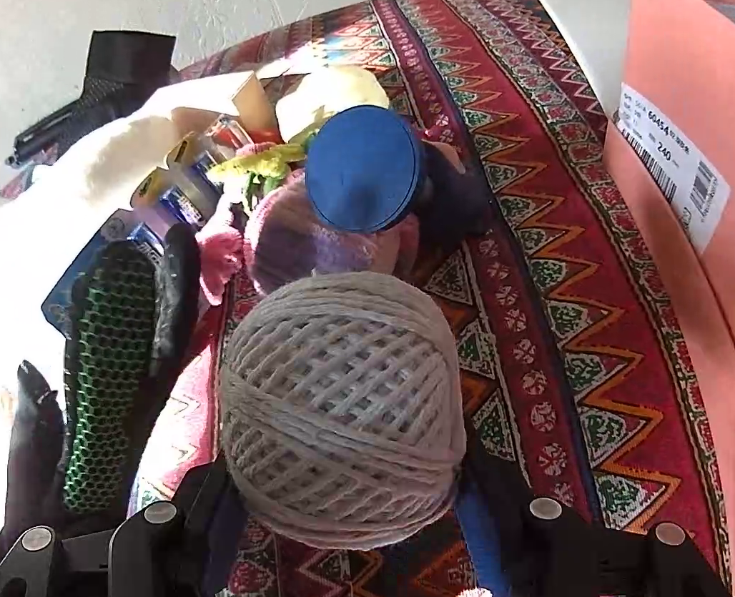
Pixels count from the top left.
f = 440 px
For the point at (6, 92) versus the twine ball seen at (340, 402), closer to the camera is the twine ball seen at (340, 402).
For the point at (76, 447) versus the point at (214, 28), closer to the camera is the point at (76, 447).
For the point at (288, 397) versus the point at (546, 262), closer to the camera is the point at (288, 397).
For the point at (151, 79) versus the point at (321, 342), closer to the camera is the point at (321, 342).
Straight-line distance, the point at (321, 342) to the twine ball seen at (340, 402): 0.5 inches.
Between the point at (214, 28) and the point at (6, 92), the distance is 15.8 inches.
